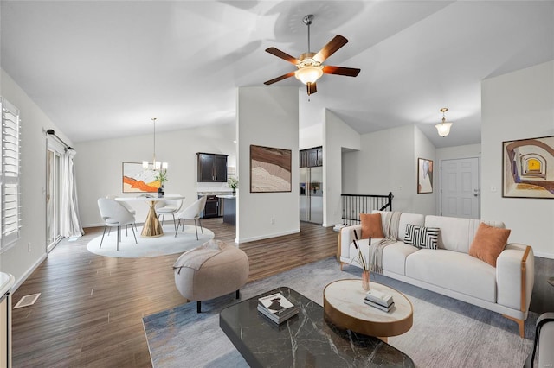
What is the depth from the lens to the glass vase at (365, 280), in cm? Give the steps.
Edges: (366, 270), (365, 291)
True span parallel to the image plane ~ 15.4 cm
Span in pixels = sqrt((366 - 365)**2 + (291 - 270)**2) = 21 px
Focal length ~ 230 px
Depth = focal length * true span / span in pixels = 230 * 15.4 / 21 = 168.7 cm
